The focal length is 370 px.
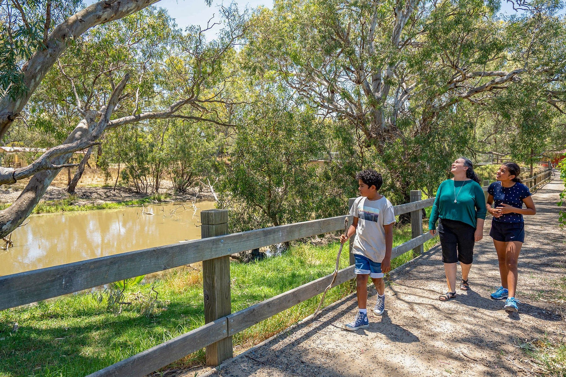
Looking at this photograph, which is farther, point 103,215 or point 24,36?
point 103,215

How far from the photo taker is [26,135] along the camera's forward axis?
36.6 metres

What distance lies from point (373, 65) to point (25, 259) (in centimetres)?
1581

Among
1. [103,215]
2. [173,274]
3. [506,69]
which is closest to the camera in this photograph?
[173,274]

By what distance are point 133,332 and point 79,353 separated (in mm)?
824

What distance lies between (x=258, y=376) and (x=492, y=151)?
159 feet

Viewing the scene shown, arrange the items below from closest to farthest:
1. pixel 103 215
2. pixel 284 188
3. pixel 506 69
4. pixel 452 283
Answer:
pixel 452 283
pixel 284 188
pixel 506 69
pixel 103 215

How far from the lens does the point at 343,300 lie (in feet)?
16.9

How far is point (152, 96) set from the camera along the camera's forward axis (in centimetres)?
1359

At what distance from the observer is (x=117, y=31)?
12133 millimetres

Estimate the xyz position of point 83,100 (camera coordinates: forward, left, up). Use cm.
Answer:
(1380, 748, 332)

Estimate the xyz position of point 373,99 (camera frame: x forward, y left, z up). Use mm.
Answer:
(14758, -3626, 3591)

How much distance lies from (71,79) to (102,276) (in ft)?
37.1

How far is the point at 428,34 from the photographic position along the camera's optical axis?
13.9 meters

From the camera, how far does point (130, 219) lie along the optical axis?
25.2 m

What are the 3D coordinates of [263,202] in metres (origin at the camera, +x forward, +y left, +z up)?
(12.77, 0.68, -0.50)

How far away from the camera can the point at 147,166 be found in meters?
33.8

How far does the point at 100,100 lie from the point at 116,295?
1142cm

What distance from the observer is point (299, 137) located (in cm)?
1298

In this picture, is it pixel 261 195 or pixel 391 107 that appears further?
pixel 391 107

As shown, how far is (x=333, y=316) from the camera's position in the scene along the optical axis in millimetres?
4617

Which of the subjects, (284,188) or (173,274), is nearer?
(173,274)

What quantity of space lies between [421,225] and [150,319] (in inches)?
222
